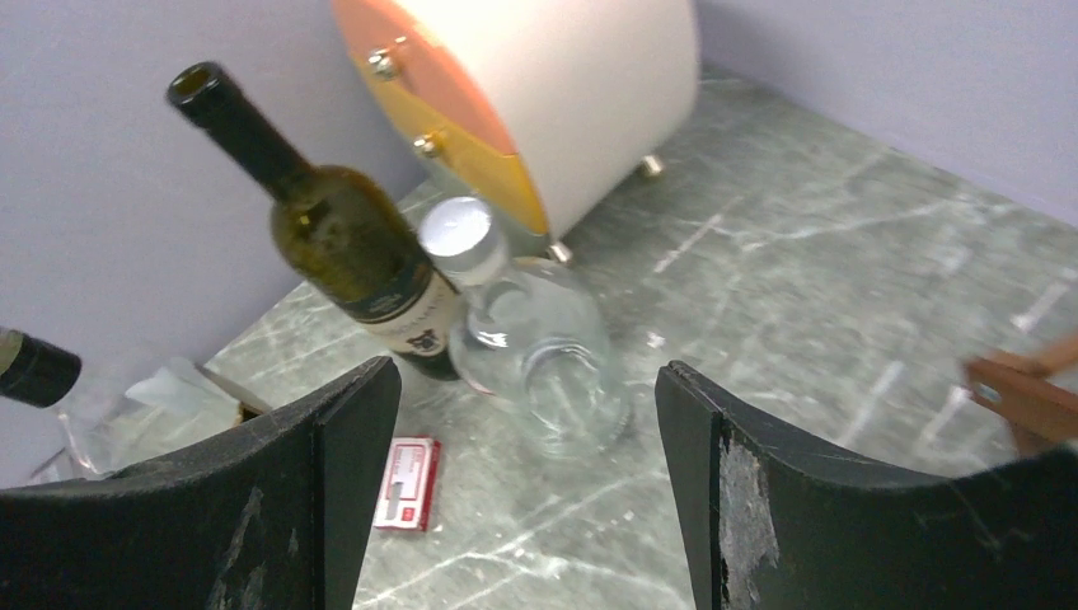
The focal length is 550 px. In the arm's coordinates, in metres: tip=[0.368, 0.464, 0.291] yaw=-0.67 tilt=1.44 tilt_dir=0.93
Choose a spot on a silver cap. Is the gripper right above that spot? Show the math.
Silver cap: at (462, 238)
Where the gripper would land: (643, 539)
Offset right in the image ≈ -0.045 m
Offset up in the image ≈ 0.087 m
Image right, in the arm's axes = (cos(yaw), sin(yaw)) = (cos(-0.67), sin(-0.67)) = (0.784, -0.621)
Image up, in the arm's axes = (-sin(yaw), cos(yaw)) = (0.621, 0.784)
Move = offset right · image right + offset up · image up = -0.045 · (0.784, -0.621) + 0.087 · (0.621, 0.784) = (0.019, 0.096) m
Goal = tip + move = (0.368, 0.464) + (0.019, 0.096) = (0.387, 0.560) m
Distance to move = √(0.019² + 0.096²) = 0.098 m
Lined up (within 0.02 m)? 0.098 ≥ 0.02, so no
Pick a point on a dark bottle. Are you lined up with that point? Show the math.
Dark bottle: at (346, 240)
Where the gripper would land: (643, 539)
Offset right in the image ≈ -0.140 m
Offset up in the image ≈ 0.139 m
Image right, in the arm's axes = (cos(yaw), sin(yaw)) = (cos(-0.67), sin(-0.67)) = (0.784, -0.621)
Image up, in the arm's axes = (-sin(yaw), cos(yaw)) = (0.621, 0.784)
Move = offset right · image right + offset up · image up = -0.140 · (0.784, -0.621) + 0.139 · (0.621, 0.784) = (-0.023, 0.196) m
Goal = tip + move = (0.368, 0.464) + (-0.023, 0.196) = (0.345, 0.660) m
Distance to move = √((-0.023)² + 0.196²) = 0.197 m
Lined up (within 0.02 m)? 0.197 ≥ 0.02, so no
